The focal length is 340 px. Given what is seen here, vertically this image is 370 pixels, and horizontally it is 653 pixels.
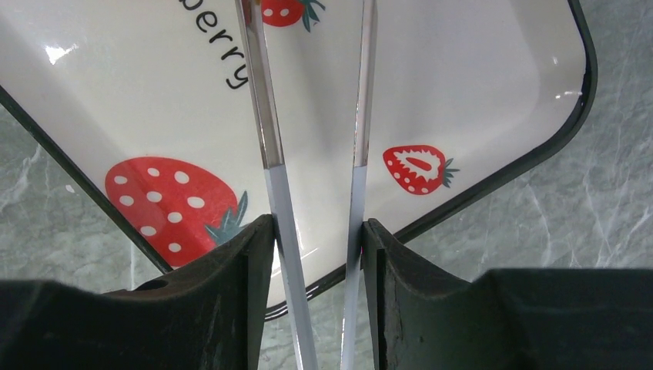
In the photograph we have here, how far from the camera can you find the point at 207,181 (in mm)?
194

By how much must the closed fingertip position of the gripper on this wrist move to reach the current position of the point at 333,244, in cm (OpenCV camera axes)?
(0.7, 1.9, 5.9)

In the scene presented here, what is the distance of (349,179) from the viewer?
19.9cm

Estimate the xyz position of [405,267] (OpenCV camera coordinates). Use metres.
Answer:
(0.019, 0.022, 0.088)

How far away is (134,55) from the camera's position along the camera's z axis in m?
0.171

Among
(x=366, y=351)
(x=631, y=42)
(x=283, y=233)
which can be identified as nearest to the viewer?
(x=283, y=233)

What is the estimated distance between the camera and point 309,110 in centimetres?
18.6

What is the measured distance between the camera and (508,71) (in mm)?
185

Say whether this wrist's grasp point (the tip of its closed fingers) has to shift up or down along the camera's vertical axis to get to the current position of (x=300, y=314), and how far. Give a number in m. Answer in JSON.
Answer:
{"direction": "down", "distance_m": 0.039}

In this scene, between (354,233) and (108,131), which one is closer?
(354,233)

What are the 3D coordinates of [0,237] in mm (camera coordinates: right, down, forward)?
(-199, 33, 199)

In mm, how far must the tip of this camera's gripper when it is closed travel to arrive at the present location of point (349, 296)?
39

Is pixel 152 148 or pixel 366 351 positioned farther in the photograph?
pixel 366 351

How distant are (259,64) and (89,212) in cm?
14.9

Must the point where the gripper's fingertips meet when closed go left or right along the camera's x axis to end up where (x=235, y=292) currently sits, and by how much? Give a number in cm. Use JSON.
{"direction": "left", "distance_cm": 1.9}

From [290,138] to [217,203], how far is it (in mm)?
59

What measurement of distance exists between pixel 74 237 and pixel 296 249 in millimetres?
154

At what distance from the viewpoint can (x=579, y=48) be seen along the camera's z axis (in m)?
0.175

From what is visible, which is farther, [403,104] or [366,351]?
[366,351]

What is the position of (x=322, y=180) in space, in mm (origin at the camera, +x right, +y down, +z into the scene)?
(-6, -2, 198)

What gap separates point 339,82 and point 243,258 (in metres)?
0.119

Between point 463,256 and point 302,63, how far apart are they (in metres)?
0.161

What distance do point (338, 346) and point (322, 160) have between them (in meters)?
0.138

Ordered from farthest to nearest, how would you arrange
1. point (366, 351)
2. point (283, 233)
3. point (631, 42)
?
point (366, 351)
point (631, 42)
point (283, 233)

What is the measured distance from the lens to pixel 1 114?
17.9 cm

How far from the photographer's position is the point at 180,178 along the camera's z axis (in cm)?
19.2

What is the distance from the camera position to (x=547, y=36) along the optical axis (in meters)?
0.178
